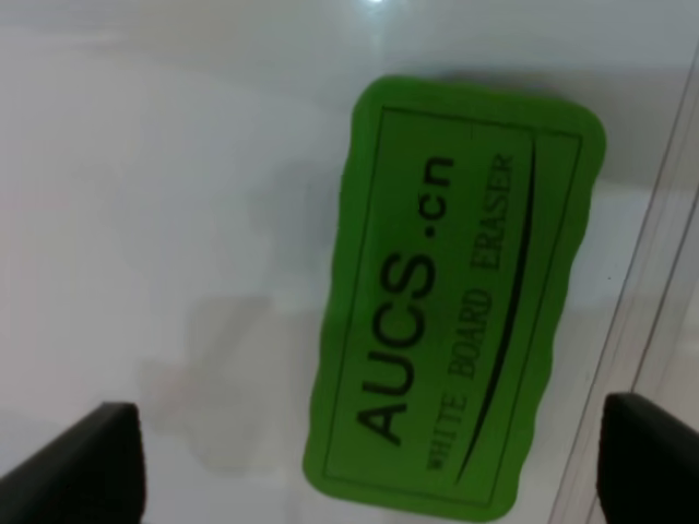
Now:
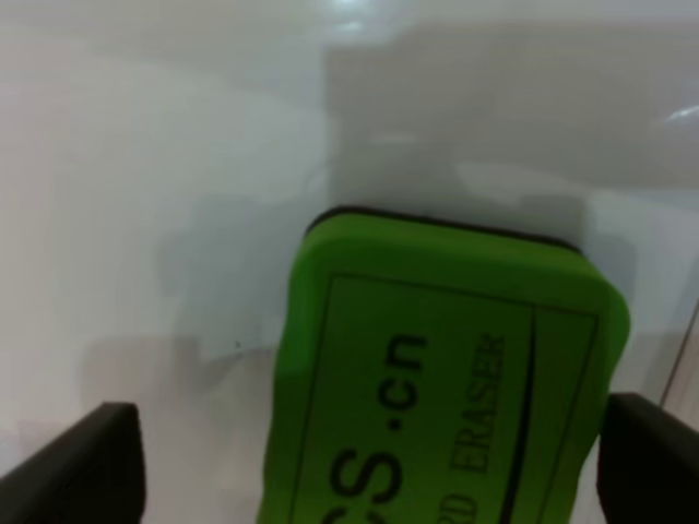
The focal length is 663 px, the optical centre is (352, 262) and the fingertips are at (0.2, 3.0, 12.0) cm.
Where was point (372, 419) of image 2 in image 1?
[413, 228]
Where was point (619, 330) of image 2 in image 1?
[598, 147]
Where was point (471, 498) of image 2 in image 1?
[486, 291]
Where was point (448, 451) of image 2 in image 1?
[469, 252]
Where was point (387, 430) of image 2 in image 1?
[424, 236]
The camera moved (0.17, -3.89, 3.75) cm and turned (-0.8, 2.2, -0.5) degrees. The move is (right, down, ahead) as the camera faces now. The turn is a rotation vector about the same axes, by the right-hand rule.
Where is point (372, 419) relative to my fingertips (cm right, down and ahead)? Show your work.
In image 1: (413, 228)
Lens distortion: small
With the camera's turn undone = (413, 228) rotated by (0.8, -2.2, 0.5) degrees = (388, 219)
Shift in y = 219 - 419 = -200 px
Pixels from centre = 219 - 262 = -43 px
Depth = (focal length * move down - pixels from centre * move ahead) / shift = (663 * (-3.89) - (-43) * 3.75) / (-200) = (-2579.07 - (-161.25)) / (-200) = -2417.82 / (-200) = 12.1 cm
Right of the camera = (x - centre x) * depth / focal length = (372 - 352) * 12.1 / 663 = 0.4 cm
Down from the camera = (y - centre y) * depth / focal length = (419 - 262) * 12.1 / 663 = 2.9 cm
Offset = (right, down, depth) - fingertips = (0.4, 2.9, 12.1) - (0.2, 3.0, 12.0) = (0.2, -0.1, 0.1) cm
Would the fingertips close on that exact spot? yes
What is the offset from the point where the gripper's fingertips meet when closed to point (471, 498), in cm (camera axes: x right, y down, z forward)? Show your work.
In image 1: (486, 291)
Lens distortion: small
With the camera's turn undone = (486, 291) rotated by (0.8, -2.2, 0.5) degrees = (459, 283)
Shift in y = 283 - 498 = -215 px
Pixels from centre = 283 - 262 = 21 px
Depth = (focal length * move down - pixels from centre * move ahead) / shift = (663 * (-3.89) - 21 * 3.75) / (-215) = (-2579.07 - 78.75) / (-215) = -2657.82 / (-215) = 12.4 cm
Right of the camera = (x - centre x) * depth / focal length = (471 - 352) * 12.4 / 663 = 2.2 cm
Down from the camera = (y - centre y) * depth / focal length = (498 - 262) * 12.4 / 663 = 4.4 cm
Offset = (right, down, depth) - fingertips = (2.2, 4.4, 12.4) - (0.2, 3.0, 12.0) = (2.0, 1.4, 0.4) cm
Would the fingertips close on that exact spot? maybe
